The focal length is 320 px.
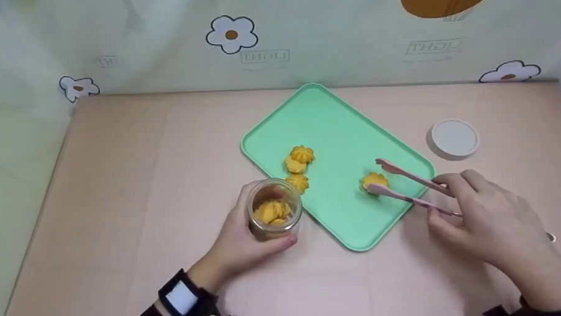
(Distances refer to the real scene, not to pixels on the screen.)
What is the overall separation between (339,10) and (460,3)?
17.1 centimetres

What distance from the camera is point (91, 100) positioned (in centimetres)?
69.4

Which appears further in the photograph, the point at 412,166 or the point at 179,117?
the point at 179,117

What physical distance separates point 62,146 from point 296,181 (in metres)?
0.496

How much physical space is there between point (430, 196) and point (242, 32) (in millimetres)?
422

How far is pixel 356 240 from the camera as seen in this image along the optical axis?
0.542m

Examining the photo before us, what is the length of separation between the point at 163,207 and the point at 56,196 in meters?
0.211

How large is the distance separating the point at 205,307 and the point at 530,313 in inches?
15.88

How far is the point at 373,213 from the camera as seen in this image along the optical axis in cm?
56.7

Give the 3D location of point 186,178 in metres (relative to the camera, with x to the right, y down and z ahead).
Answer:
(-0.182, 0.039, 0.606)

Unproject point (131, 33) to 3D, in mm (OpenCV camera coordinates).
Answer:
(-262, -218, 548)

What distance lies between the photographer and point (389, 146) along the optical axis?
0.627 meters

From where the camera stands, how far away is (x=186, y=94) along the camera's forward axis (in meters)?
0.710

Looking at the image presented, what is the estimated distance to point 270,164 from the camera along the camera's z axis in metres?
0.610

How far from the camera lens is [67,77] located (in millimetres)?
638

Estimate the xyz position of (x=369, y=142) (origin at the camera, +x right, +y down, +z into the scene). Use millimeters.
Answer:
(165, -29, 632)

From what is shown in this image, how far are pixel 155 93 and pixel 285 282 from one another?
0.493m

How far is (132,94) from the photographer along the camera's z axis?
2.289ft

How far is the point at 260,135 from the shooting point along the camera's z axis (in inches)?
24.93
